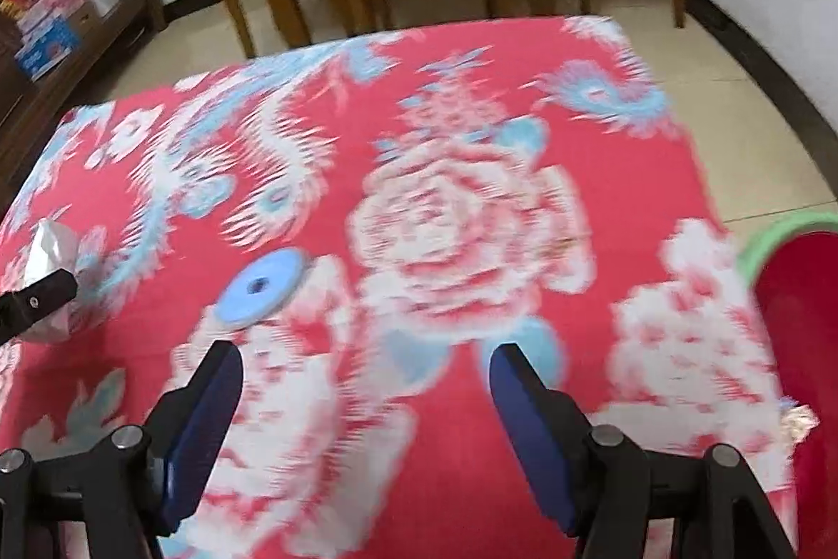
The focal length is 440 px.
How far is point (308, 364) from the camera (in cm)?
17.7
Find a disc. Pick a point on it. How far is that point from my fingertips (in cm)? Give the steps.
Where the fingertips would meet: pixel (369, 356), depth: about 12.9 cm
Disc: pixel (260, 293), depth: about 20.3 cm
Ahead = object depth - fingertip depth = 20.3 - 12.9 = 7.4 cm
Right of the fingertips: about -5.1 cm
Down from the fingertips: about -0.9 cm
Total distance = sqrt(ahead^2 + right^2 + down^2) = sqrt(7.4^2 + (-5.1)^2 + (-0.9)^2) = 9.0 cm
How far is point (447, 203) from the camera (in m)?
0.210
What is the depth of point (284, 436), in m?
0.160
